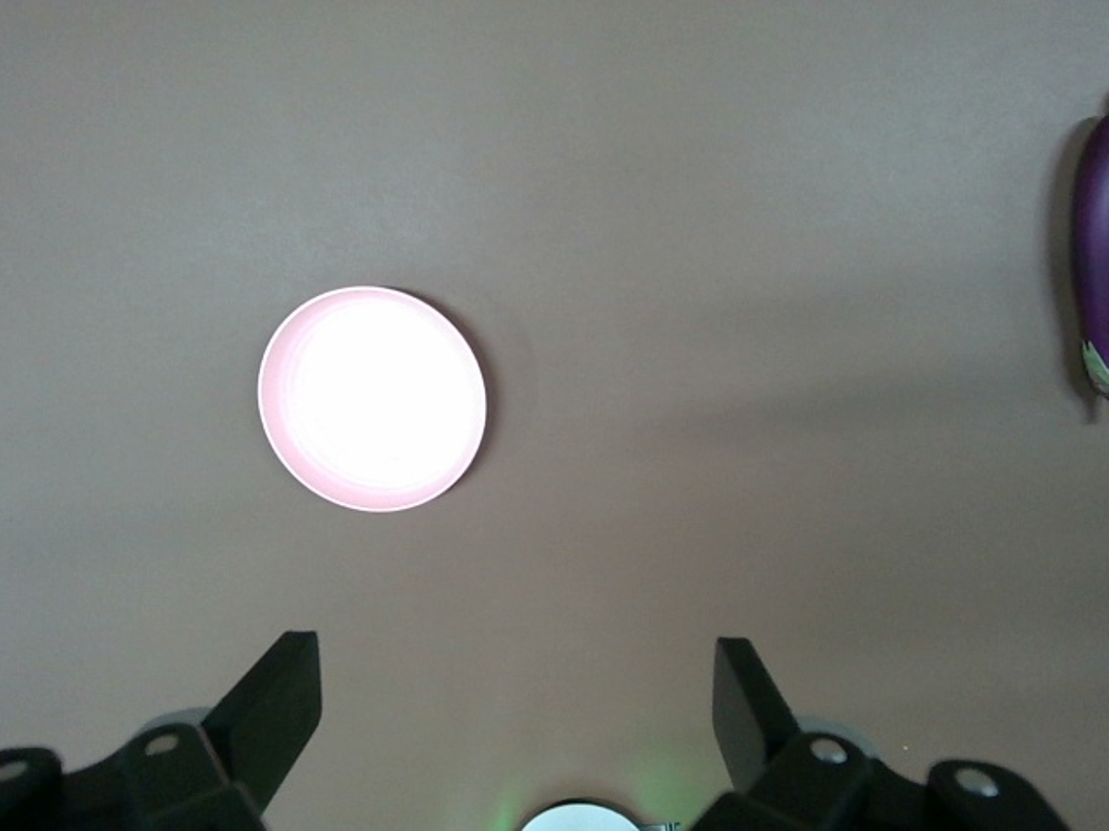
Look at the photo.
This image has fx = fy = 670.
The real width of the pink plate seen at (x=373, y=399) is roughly 8 in.
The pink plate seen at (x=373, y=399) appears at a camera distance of 23 in.
